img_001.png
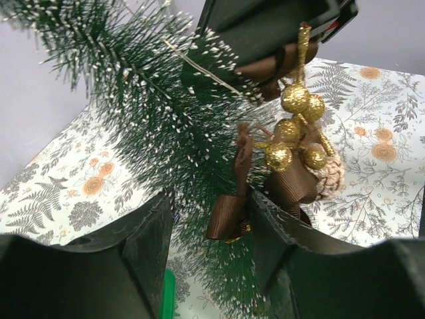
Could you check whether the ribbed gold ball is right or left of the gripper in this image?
Right
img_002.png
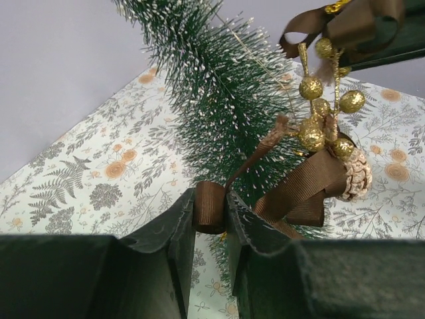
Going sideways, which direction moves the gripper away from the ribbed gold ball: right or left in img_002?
Left
